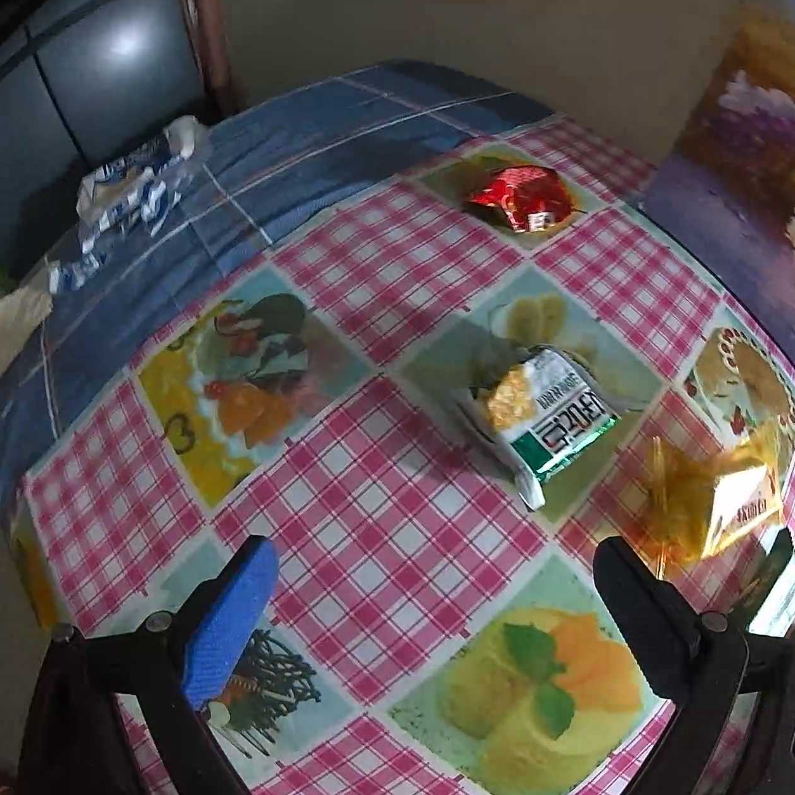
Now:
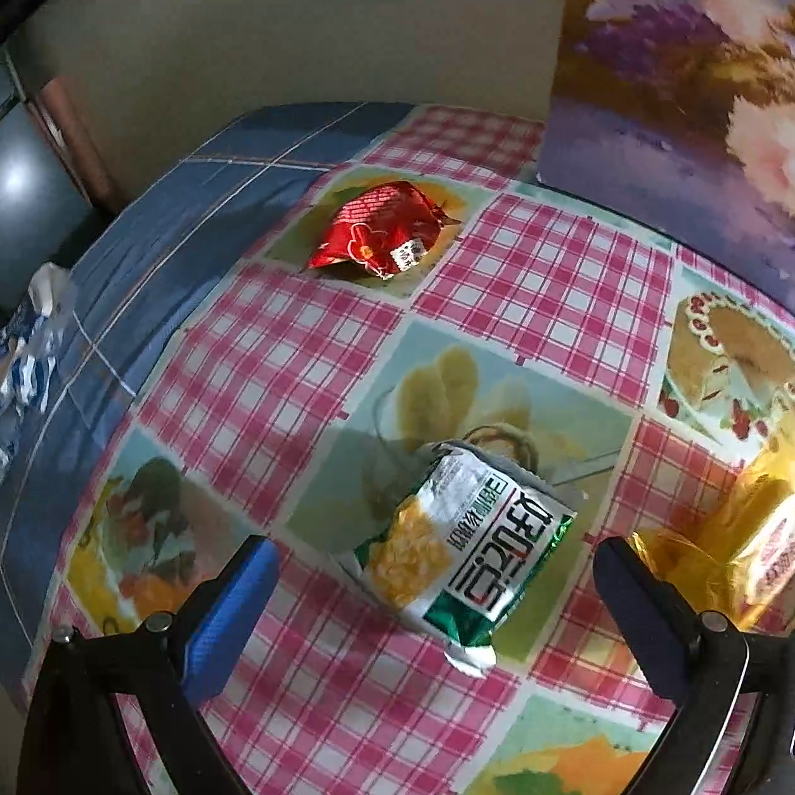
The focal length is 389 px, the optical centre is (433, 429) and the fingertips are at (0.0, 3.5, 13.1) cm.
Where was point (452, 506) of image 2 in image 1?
[545, 380]
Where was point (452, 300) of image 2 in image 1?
[560, 264]
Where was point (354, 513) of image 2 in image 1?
[457, 377]
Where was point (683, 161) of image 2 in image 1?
[751, 231]
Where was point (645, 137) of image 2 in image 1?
[729, 204]
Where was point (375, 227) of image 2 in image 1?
[524, 193]
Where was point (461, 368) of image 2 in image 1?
[556, 309]
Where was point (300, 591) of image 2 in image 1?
[397, 420]
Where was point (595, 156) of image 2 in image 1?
[687, 204]
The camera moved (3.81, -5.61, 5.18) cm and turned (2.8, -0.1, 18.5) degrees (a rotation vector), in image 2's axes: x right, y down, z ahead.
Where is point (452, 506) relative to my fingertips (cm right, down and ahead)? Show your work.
Match in image 1: (545, 380)
Lens distortion: small
Without the rotation = (545, 380) rotated by (-2.8, 0.1, -18.5) degrees = (527, 366)
Parallax in y = 366 − 506 = -140 px
Pixels from centre = 366 − 429 = -63 px
Depth = (focal length × move down − pixels from centre × move ahead) ÷ parallax = (389 × (-5.61) − (-63) × 5.18) ÷ (-140) = (-2182.29 − (-326.34)) ÷ (-140) = -1855.95 ÷ (-140) = 13.3 cm
Right of the camera = (x − centre x) × depth ÷ focal length = (452 − 433) × 13.3 ÷ 389 = 0.6 cm
Down from the camera = (y − centre y) × depth ÷ focal length = (506 − 429) × 13.3 ÷ 389 = 2.6 cm
Offset = (right, down, depth) − fingertips = (0.6, 2.6, 13.3) − (0.0, 3.5, 13.1) = (0.6, -0.9, 0.2) cm
Between the fingers? yes
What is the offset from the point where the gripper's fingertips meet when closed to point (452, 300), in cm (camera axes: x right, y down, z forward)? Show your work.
Match in image 1: (560, 264)
Lens distortion: too large to triangulate
Depth ≈ 19.1 cm
Right of the camera ≈ 1.0 cm
Down from the camera ≈ -6.6 cm
Offset = (right, down, depth) − fingertips = (1.0, -6.6, 19.1) − (0.0, 3.5, 13.1) = (1.0, -10.1, 6.0) cm
Between the fingers? no
